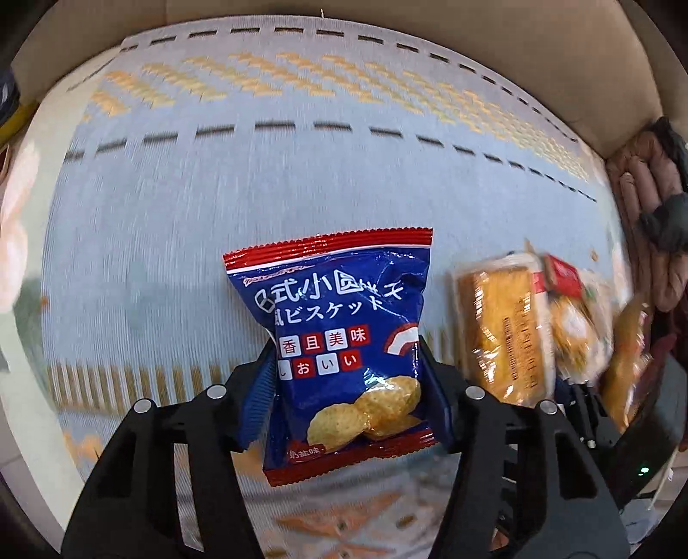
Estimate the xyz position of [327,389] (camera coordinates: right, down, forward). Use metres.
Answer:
(-0.006, 0.038, 0.084)

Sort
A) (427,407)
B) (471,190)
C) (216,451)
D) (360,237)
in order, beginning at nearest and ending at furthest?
1. (216,451)
2. (427,407)
3. (360,237)
4. (471,190)

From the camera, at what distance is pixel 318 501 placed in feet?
0.369

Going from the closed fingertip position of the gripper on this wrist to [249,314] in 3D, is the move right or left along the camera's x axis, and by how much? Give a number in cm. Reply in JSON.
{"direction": "left", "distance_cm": 4.5}

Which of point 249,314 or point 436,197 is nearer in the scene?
point 249,314

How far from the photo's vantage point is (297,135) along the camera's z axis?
0.463 ft

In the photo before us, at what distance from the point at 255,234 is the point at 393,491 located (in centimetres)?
17.6

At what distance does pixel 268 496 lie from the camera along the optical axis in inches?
4.13

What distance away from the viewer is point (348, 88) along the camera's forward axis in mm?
156

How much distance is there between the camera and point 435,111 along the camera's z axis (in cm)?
17.9

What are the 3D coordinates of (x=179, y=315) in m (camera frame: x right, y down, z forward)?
(-0.079, 0.018, 0.109)

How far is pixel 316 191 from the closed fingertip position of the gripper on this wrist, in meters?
0.084

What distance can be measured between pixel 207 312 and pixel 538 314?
0.202m

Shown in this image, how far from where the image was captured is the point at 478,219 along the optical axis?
0.572 ft

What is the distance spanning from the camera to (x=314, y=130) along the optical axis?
14.5cm

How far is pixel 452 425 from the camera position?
0.203ft

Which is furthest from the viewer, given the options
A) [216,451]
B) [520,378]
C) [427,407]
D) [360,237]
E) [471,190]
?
[471,190]

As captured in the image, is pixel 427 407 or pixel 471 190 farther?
pixel 471 190

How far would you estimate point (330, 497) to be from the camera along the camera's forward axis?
0.115 m

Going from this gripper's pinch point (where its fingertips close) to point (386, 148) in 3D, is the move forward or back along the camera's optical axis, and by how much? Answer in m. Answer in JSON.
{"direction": "forward", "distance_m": 0.028}

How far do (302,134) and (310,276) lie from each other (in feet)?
0.320

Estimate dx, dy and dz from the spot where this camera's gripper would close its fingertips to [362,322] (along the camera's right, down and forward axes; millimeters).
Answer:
(6, -19, -39)

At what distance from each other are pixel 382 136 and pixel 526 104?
26.9 cm

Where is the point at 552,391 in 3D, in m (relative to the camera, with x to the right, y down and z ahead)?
(0.162, 0.089, 0.146)

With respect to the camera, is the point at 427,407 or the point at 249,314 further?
the point at 249,314

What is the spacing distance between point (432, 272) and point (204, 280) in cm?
12.7

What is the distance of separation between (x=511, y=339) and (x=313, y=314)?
126 millimetres
